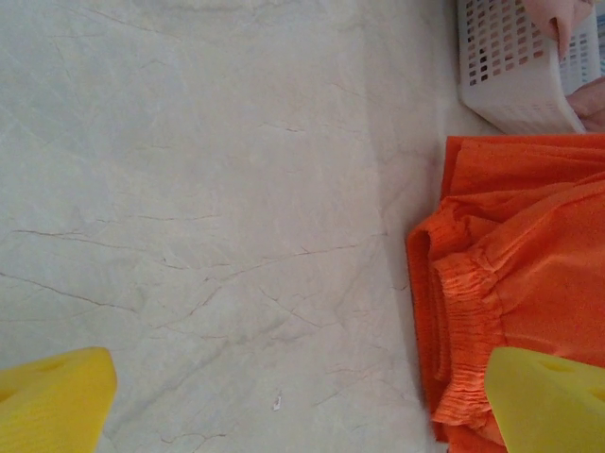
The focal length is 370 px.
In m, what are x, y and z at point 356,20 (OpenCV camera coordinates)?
(0.048, -0.168, 0.298)

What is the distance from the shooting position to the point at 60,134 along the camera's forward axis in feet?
0.48

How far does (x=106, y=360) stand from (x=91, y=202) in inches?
3.32

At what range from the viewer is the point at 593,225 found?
25.4 centimetres

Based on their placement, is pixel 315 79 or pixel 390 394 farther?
pixel 390 394

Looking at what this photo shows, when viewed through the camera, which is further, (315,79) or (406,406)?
(406,406)

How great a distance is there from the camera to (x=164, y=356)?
170 mm

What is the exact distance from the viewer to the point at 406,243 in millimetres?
331

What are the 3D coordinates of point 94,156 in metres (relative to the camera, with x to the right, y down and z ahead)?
(-0.085, -0.030, 0.154)

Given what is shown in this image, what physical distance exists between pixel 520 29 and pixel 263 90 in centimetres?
31.1

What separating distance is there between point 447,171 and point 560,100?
13.3 cm

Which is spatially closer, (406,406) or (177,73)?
(177,73)

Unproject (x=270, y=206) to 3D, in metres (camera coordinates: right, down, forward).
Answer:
(-0.016, -0.013, 0.222)

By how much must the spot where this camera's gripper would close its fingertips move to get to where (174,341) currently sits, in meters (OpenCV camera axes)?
(-0.059, 0.018, 0.082)

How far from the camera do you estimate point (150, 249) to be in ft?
0.55

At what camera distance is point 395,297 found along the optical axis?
314mm

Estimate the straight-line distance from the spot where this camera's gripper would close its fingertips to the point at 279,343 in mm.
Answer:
132

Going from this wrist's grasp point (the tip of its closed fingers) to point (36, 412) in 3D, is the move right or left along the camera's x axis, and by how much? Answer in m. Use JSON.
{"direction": "left", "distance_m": 0.048}

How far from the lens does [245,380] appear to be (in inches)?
7.93

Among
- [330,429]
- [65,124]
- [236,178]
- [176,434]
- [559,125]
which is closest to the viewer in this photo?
[65,124]

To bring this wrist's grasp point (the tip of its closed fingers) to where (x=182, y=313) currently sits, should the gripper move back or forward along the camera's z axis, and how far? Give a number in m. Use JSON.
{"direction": "forward", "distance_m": 0.085}

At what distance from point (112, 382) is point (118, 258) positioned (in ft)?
0.25

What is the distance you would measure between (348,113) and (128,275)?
197mm

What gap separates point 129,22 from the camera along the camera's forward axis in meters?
0.17

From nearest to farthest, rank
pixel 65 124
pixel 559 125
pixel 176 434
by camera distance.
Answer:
pixel 65 124 < pixel 176 434 < pixel 559 125

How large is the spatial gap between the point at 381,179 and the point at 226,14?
170 mm

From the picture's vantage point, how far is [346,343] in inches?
10.41
